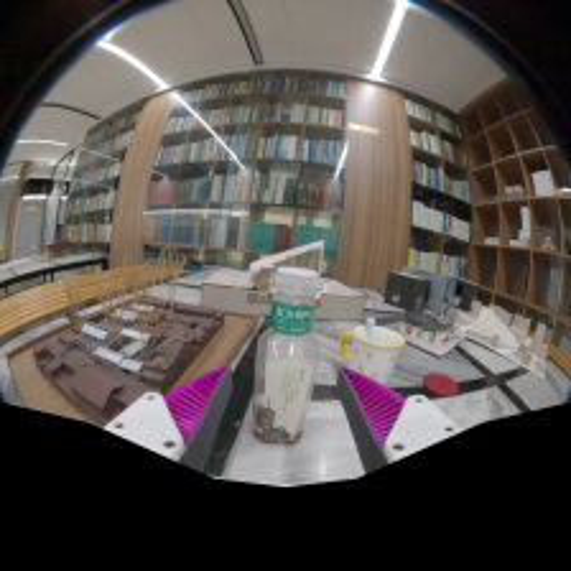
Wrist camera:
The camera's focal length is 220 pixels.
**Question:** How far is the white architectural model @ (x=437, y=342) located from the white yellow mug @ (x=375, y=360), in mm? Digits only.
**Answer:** 331

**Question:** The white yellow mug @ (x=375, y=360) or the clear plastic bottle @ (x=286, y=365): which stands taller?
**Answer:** clear plastic bottle

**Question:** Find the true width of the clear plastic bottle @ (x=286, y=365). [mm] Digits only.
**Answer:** 55

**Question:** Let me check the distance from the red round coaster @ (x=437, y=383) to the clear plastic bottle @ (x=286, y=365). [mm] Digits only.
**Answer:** 360

